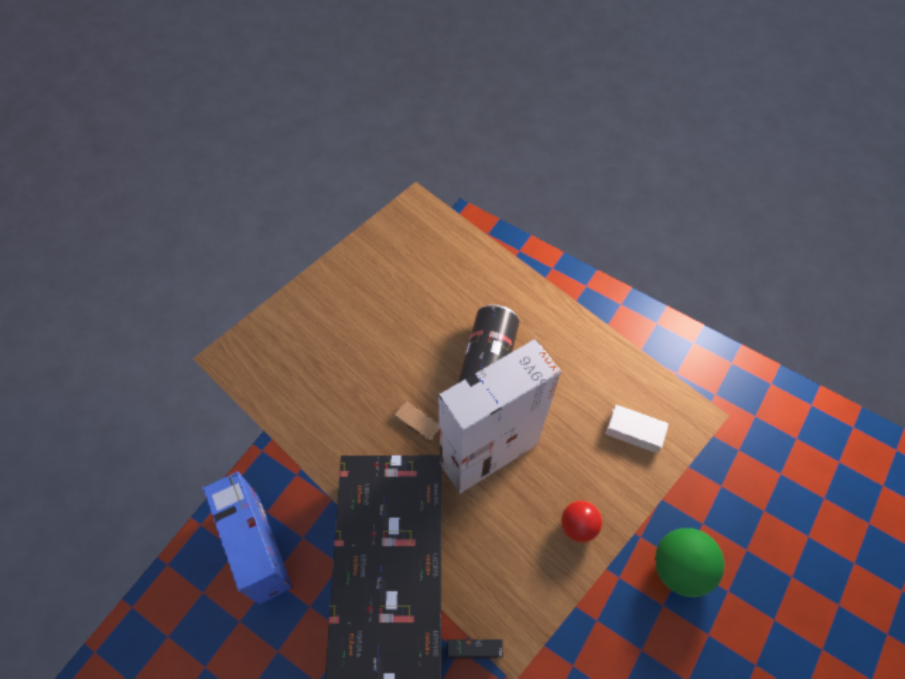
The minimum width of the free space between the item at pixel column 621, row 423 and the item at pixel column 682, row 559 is 9 centimeters.
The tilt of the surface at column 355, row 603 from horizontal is 0 degrees.
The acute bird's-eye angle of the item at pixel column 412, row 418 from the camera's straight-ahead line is 54 degrees.
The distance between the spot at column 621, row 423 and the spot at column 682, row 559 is 17 centimeters.
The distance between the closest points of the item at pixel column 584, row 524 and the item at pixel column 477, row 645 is 12 centimeters.
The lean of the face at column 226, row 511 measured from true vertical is 90 degrees.
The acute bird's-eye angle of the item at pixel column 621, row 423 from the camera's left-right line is 22 degrees.
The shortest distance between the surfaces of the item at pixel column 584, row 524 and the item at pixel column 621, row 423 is 9 centimeters.
